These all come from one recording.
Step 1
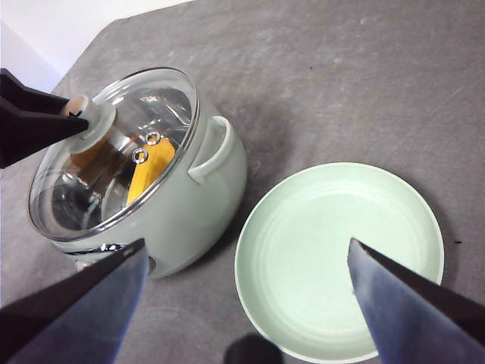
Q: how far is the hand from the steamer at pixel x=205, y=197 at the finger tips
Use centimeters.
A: Approximately 23.1 cm
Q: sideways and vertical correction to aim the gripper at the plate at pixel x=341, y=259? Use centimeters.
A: Right: 9.3 cm / down: 12.3 cm
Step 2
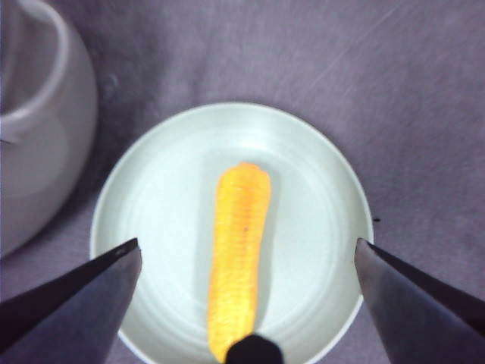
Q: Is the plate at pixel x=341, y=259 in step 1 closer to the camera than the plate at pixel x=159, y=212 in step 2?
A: No
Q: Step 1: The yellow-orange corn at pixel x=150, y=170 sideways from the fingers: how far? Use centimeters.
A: Left: 12.0 cm
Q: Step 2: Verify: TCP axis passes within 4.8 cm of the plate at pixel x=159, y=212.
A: No
